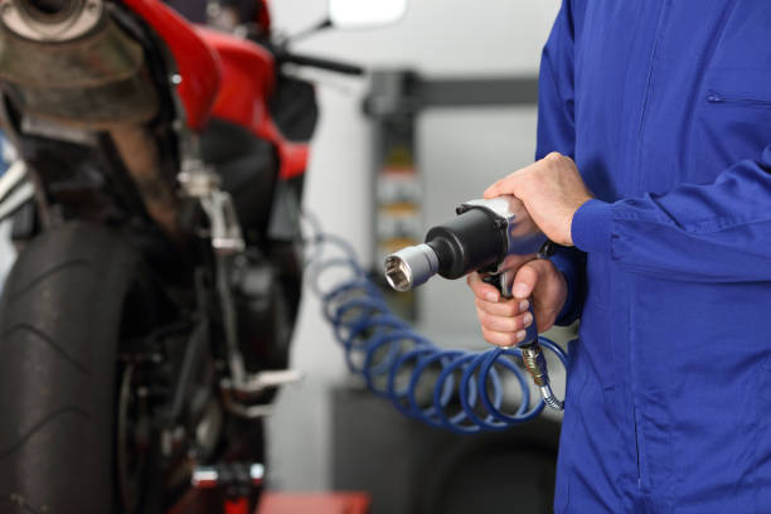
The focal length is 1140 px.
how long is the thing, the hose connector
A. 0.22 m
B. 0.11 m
B
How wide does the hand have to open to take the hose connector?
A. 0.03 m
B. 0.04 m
A
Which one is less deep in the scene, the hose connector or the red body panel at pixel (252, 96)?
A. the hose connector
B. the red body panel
A
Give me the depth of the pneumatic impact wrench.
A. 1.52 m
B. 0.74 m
A
